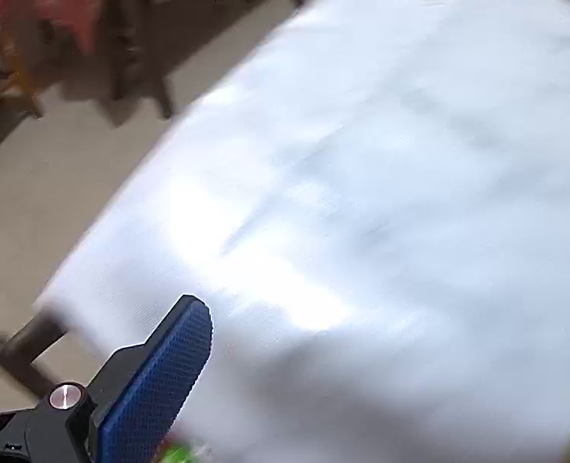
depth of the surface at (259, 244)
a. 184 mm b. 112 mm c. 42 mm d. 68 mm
a
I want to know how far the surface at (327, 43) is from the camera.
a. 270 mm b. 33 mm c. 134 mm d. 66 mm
a
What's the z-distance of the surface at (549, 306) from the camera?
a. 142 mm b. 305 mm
a
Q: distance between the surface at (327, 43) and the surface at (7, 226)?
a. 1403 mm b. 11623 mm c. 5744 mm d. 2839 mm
a
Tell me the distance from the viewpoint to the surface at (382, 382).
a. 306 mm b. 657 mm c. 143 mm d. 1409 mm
c
